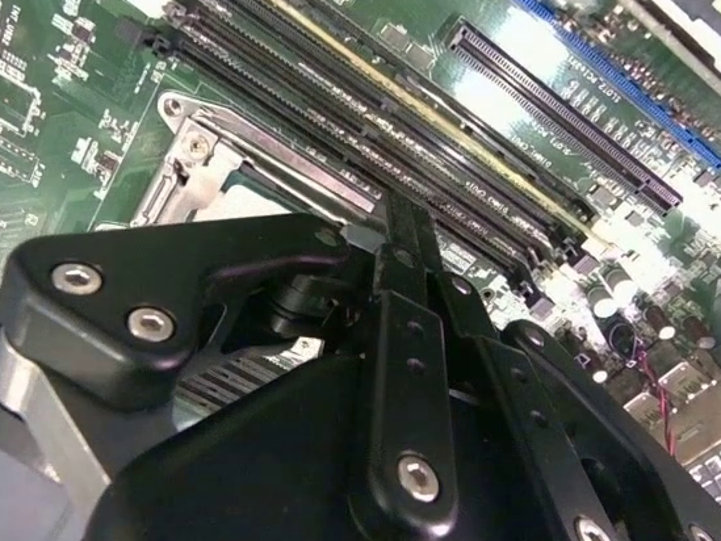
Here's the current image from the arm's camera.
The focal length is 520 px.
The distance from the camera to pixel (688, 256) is 18.5 cm.
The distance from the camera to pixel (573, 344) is 20.1 cm.
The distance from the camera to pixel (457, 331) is 10.7 cm.
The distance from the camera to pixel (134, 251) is 8.1 cm.
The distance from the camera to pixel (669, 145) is 16.4 cm.
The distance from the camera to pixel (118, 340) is 6.6 cm.
